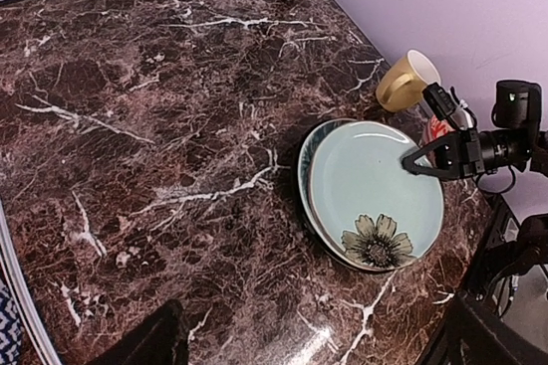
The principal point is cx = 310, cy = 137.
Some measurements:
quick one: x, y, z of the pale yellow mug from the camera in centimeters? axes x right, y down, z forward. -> (15.0, -8.4, 54.2)
